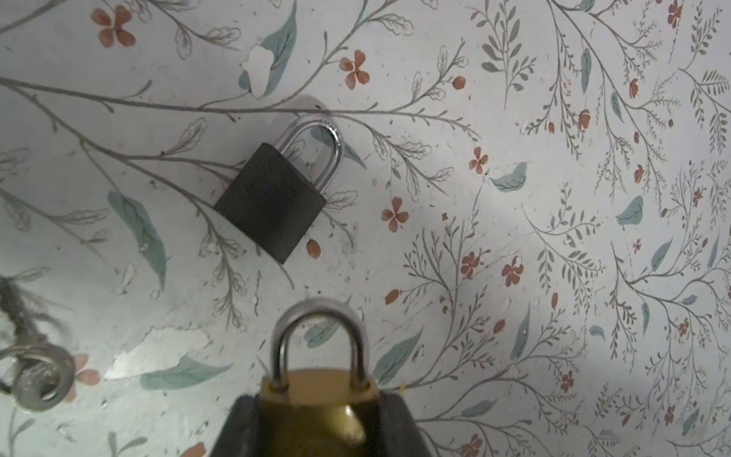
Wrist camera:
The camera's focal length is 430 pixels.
which is nearer, pixel (583, 213) or the black padlock at (272, 206) The black padlock at (272, 206).
How far does pixel (116, 419) lie from the point of view of this shot? Roughly 145 mm.
Measure how far the black padlock at (272, 206) and the brass padlock at (315, 447) are from each other. Roughly 83 mm.
Check the photo: how much farther is pixel (188, 238) than the brass padlock at (315, 447)? Roughly 64 mm.
depth of pixel (267, 365) Roughly 174 mm.
